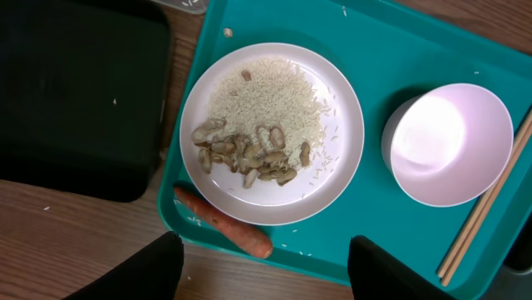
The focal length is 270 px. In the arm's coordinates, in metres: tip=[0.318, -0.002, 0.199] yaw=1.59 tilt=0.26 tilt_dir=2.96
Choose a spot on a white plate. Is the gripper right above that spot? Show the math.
White plate: at (268, 204)
Where the gripper would land: (255, 148)
Gap right in the picture ≈ 0.016 m
Gap up in the picture ≈ -0.068 m
Picture right, in the arm's axes = (cos(yaw), sin(yaw)) = (cos(1.59), sin(1.59)) = (-0.019, 1.000)
Picture up, in the arm's axes = (-sin(yaw), cos(yaw)) = (-1.000, -0.019)
Move = gap right × picture right + gap up × picture up = 0.016 × (-0.019, 1.000) + (-0.068) × (-1.000, -0.019) = (0.068, 0.017) m
Goal = tip + move = (0.318, -0.002) + (0.068, 0.017) = (0.386, 0.015) m
Length of the move = √(0.068² + 0.017²) = 0.070 m
Lined up (within 0.02 m)? 0.070 ≥ 0.02, so no
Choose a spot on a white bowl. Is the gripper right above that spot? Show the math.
White bowl: at (447, 134)
Where the gripper would land: (255, 148)
Gap right in the picture ≈ 0.210 m
Gap up in the picture ≈ 0.014 m
Picture right, in the arm's axes = (cos(yaw), sin(yaw)) = (cos(1.59), sin(1.59)) = (-0.019, 1.000)
Picture up, in the arm's axes = (-sin(yaw), cos(yaw)) = (-1.000, -0.019)
Move = gap right × picture right + gap up × picture up = 0.210 × (-0.019, 1.000) + 0.014 × (-1.000, -0.019) = (-0.018, 0.210) m
Goal = tip + move = (0.318, -0.002) + (-0.018, 0.210) = (0.300, 0.208) m
Length of the move = √((-0.018)² + 0.210²) = 0.211 m
Lined up (within 0.02 m)? 0.211 ≥ 0.02, so no
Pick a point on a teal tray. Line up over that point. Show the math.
Teal tray: at (401, 54)
Where the gripper would land: (255, 148)
Gap right in the picture ≈ 0.153 m
Gap up in the picture ≈ 0.097 m
Picture right, in the arm's axes = (cos(yaw), sin(yaw)) = (cos(1.59), sin(1.59)) = (-0.019, 1.000)
Picture up, in the arm's axes = (-sin(yaw), cos(yaw)) = (-1.000, -0.019)
Move = gap right × picture right + gap up × picture up = 0.153 × (-0.019, 1.000) + 0.097 × (-1.000, -0.019) = (-0.100, 0.151) m
Goal = tip + move = (0.318, -0.002) + (-0.100, 0.151) = (0.218, 0.149) m
Length of the move = √((-0.100)² + 0.151²) = 0.181 m
Already lined up (within 0.02 m)? 0.181 ≥ 0.02, so no
